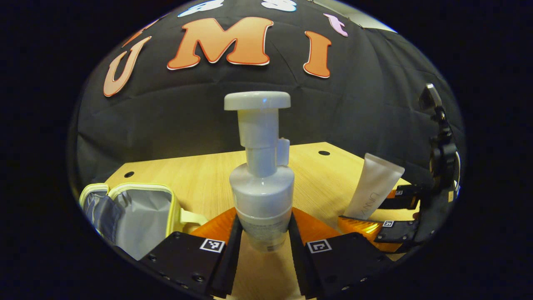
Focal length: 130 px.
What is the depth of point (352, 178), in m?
0.35
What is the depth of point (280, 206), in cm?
8.9
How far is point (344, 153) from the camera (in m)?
0.53
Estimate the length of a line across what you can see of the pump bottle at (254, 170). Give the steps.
Physical size: about 4.7 cm
Edges: (231, 172), (291, 169)
Size in pixels = sqrt((291 - 231)^2 + (172 - 169)^2) = 60 px
